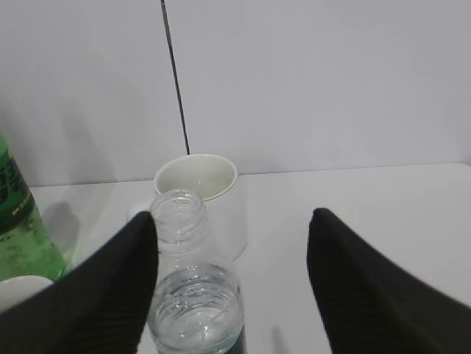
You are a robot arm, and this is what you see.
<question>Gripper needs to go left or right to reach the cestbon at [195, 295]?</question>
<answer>Left.</answer>
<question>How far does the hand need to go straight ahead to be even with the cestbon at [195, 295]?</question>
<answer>43 mm.</answer>
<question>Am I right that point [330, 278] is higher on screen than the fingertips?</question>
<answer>No.</answer>
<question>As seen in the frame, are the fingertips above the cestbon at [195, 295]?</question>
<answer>Yes.</answer>
